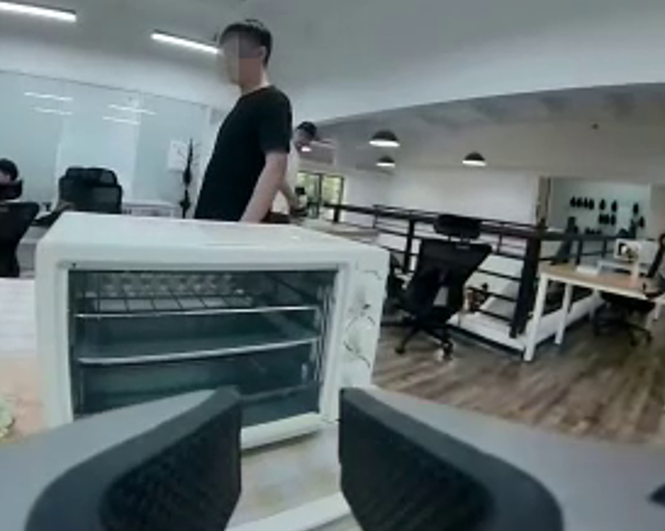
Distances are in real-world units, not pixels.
Between the spot at pixel (x=283, y=66) and the spot at pixel (x=578, y=308), the distance is five hundred twenty-nine centimetres.
A straight line from the spot at pixel (x=205, y=10) to the spot at pixel (x=147, y=179) would be two hundred sixty centimetres long.
As far as I can tell, the spot at pixel (x=15, y=191) is one hundred sixty-three centimetres from the camera.
Along the camera's viewing axis, the spot at pixel (x=622, y=161) is three hundred seventy-seven centimetres out.
The range from the camera to the spot at pixel (x=568, y=383) is two hundred forty-two centimetres.
